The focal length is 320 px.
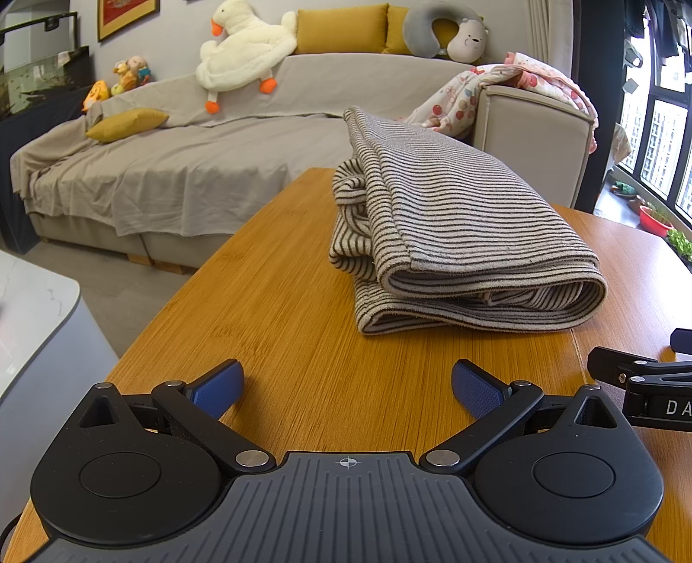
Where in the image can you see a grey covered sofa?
(173,173)

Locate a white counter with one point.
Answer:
(30,312)

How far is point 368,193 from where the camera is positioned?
0.548ft

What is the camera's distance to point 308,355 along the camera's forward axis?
0.17m

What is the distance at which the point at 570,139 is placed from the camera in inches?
19.08

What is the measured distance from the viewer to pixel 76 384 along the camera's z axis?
1.150 feet

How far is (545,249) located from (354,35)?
4.442ft

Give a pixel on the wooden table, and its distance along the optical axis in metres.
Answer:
[281,312], 0.191 metres

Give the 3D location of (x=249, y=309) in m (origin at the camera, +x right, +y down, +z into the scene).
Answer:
(-0.059, 0.014, 0.193)

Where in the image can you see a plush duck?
(242, 43)

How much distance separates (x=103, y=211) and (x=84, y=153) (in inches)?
22.33

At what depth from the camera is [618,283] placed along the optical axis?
215mm

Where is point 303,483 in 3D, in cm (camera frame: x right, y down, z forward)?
(-0.8, 3.7, 5.3)

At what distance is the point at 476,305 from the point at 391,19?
1383 millimetres

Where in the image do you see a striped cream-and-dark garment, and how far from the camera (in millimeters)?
[454, 225], 157 millimeters

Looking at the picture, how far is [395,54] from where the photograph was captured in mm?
998

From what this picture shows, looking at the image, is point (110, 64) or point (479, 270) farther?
point (110, 64)

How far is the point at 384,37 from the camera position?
1039 millimetres

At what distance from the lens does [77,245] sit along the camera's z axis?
47.03 inches

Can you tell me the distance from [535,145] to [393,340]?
58.6 cm

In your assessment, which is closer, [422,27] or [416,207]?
[416,207]

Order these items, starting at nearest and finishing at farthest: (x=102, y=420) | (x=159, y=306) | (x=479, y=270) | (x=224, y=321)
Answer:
(x=102, y=420), (x=479, y=270), (x=224, y=321), (x=159, y=306)
